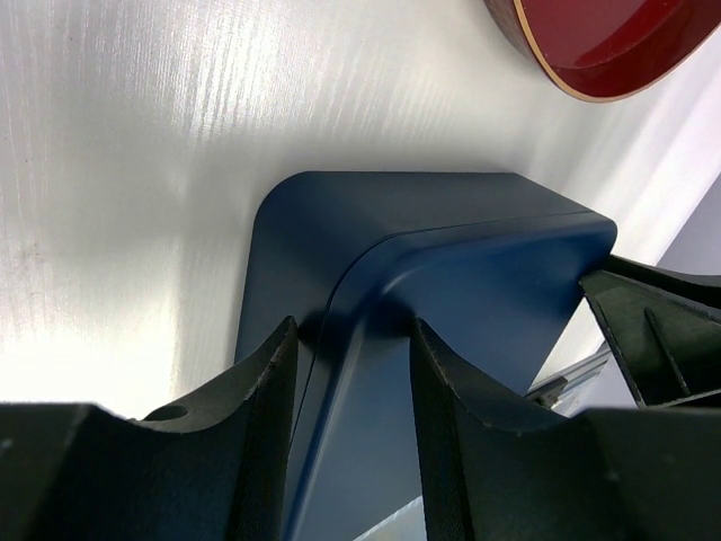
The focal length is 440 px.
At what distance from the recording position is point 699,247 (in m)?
0.611

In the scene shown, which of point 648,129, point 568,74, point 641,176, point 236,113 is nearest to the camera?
point 236,113

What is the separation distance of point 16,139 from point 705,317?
28.5 cm

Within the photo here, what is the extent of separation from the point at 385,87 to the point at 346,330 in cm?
8.9

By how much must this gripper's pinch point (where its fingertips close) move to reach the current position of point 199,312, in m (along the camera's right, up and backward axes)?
(-0.056, 0.004, -0.014)

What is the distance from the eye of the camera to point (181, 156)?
0.416 feet

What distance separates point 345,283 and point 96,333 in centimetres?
8.5

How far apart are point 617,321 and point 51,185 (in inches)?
9.92

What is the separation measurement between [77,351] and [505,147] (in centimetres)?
20.2

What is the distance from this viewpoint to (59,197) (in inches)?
4.46

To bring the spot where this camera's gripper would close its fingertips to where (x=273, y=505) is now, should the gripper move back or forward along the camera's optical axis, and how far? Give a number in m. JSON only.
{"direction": "back", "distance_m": 0.061}

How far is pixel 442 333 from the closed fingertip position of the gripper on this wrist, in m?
0.033

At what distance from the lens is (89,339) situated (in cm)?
14.2

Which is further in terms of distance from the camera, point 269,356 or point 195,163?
point 195,163

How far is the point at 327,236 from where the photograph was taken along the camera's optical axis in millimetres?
132

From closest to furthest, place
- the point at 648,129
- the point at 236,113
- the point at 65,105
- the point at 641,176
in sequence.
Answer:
1. the point at 65,105
2. the point at 236,113
3. the point at 648,129
4. the point at 641,176

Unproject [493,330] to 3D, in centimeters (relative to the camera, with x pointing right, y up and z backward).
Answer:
(5.6, -2.4, -18.7)

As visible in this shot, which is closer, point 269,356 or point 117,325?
point 269,356

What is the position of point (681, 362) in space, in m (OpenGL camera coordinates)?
(0.167, -0.047, -0.229)

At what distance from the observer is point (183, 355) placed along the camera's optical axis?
0.170 metres

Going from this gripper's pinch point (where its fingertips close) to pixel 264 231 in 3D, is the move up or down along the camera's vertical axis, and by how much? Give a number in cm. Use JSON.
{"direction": "up", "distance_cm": 3.2}

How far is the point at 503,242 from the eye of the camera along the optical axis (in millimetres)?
154

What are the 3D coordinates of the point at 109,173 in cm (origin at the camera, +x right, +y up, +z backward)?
(-6.7, 2.7, -11.7)

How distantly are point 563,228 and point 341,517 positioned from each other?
0.156 meters

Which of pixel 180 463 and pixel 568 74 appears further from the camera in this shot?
pixel 568 74

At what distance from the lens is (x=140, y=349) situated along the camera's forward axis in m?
0.156

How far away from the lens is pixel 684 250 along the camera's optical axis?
0.608 metres
